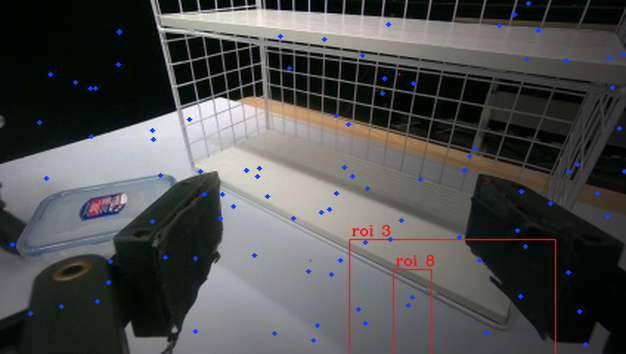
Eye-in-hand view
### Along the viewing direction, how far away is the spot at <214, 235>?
about 9.6 centimetres

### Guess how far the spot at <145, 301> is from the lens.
about 6.9 centimetres

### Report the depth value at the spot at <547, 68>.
about 17.5 centimetres

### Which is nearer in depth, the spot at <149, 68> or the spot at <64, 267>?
the spot at <64, 267>

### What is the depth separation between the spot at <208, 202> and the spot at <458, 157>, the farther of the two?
about 39.6 centimetres

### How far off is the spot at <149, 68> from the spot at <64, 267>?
about 86.1 centimetres

